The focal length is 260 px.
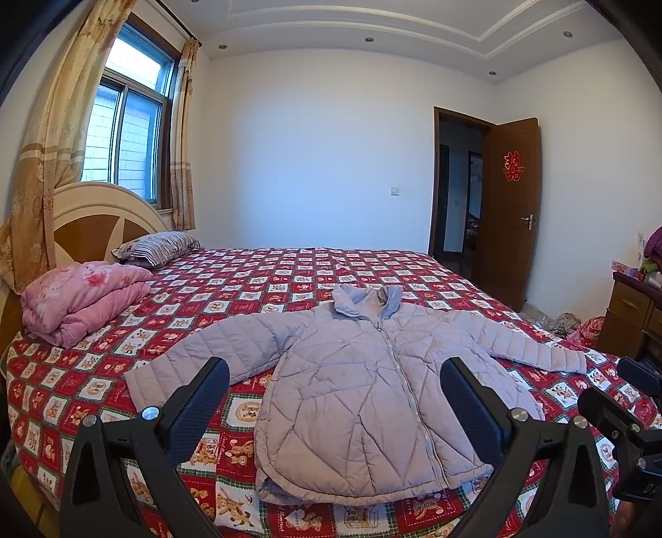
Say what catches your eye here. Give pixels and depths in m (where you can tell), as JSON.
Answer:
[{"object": "striped pillow", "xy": [159, 246], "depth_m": 1.200}, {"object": "lilac quilted puffer jacket", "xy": [368, 385], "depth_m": 0.420}, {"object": "folded pink quilt", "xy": [79, 297]}, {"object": "dresser", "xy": [636, 314]}, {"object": "headboard", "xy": [98, 219]}, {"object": "red cartoon-check bedspread", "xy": [248, 285], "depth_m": 0.991}]

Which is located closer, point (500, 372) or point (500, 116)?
point (500, 372)

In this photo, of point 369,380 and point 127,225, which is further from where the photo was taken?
point 127,225

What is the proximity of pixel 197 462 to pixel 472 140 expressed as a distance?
5.127 metres

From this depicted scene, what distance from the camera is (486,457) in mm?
59

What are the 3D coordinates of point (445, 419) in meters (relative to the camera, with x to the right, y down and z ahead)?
(0.178, 0.211, 0.335)

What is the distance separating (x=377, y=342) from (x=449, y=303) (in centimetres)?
43.4

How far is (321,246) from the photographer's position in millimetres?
2543

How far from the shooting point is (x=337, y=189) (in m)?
2.380

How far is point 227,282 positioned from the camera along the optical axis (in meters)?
1.027

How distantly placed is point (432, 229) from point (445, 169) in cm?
203.0

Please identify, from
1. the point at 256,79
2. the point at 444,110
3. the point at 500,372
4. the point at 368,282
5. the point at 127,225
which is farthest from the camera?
the point at 444,110

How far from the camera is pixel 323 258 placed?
1.479 metres

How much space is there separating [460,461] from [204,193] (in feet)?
8.808

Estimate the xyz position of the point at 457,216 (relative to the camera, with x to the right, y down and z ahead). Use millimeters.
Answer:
(2232, -1236, 4085)

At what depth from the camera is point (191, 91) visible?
149.6 centimetres

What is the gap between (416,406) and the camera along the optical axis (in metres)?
0.384

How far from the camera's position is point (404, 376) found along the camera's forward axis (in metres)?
0.462
